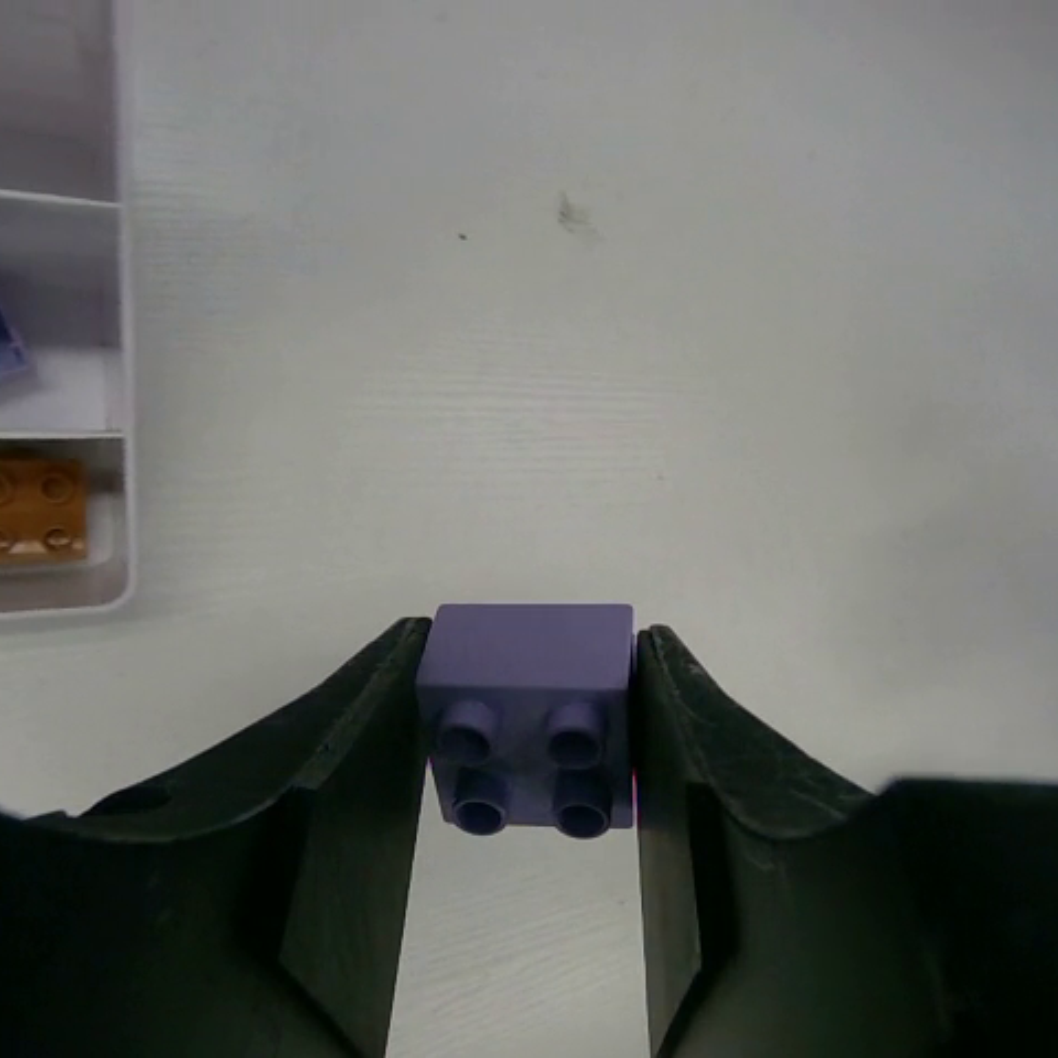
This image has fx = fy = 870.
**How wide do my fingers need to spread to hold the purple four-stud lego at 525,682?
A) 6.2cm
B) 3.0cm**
B

